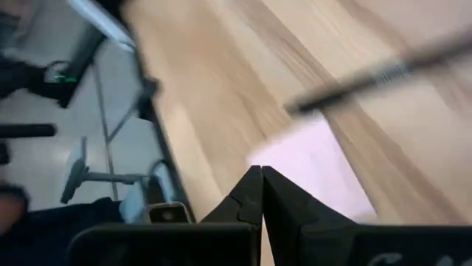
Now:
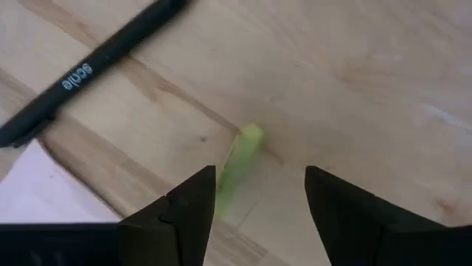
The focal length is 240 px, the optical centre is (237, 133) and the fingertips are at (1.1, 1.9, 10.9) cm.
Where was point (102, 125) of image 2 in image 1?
[385, 117]
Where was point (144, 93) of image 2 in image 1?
[445, 99]
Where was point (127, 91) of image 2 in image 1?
[425, 96]
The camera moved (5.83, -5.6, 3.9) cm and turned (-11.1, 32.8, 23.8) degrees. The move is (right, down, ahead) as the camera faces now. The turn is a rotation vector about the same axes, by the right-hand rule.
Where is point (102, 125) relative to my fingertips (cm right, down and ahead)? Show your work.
Same point in image 1: (385, 117)
Lens distortion: small
Corrected for the turn = (385, 117) rotated by (11.1, -32.8, -23.8) degrees = (212, 48)
Parallax in x = 212 - 102 = 110 px
Pixels from centre = 212 - 237 = -25 px
Depth = (focal length * move right - pixels from centre * move ahead) / parallax = (240 * 5.83 - (-25) * 3.9) / 110 = (1399.2 - (-97.5)) / 110 = 1496.7 / 110 = 13.6 cm
Right of the camera = (x - centre x) * depth / focal length = (102 - 237) * 13.6 / 240 = -7.7 cm
Down from the camera = (y - centre y) * depth / focal length = (125 - 133) * 13.6 / 240 = -0.5 cm
Offset = (right, down, depth) - fingertips = (-7.7, -0.5, 13.6) - (1.1, 1.9, 10.9) = (-8.8, -2.4, 2.7) cm
Between the fingers? no
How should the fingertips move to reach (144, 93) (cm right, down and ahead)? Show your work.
Same point in image 1: (445, 99)
Lens distortion: small
Corrected for the turn = (445, 99) rotated by (11.1, -32.8, -23.8) degrees = (247, 20)
Parallax in x = 247 - 144 = 103 px
Pixels from centre = 247 - 237 = 10 px
Depth = (focal length * move right - pixels from centre * move ahead) / parallax = (240 * 5.83 - 10 * 3.9) / 103 = (1399.2 - 39) / 103 = 1360.2 / 103 = 13.2 cm
Right of the camera = (x - centre x) * depth / focal length = (144 - 237) * 13.2 / 240 = -5.1 cm
Down from the camera = (y - centre y) * depth / focal length = (93 - 133) * 13.2 / 240 = -2.2 cm
Offset = (right, down, depth) - fingertips = (-5.1, -2.2, 13.2) - (1.1, 1.9, 10.9) = (-6.2, -4.1, 2.3) cm
Between the fingers? no
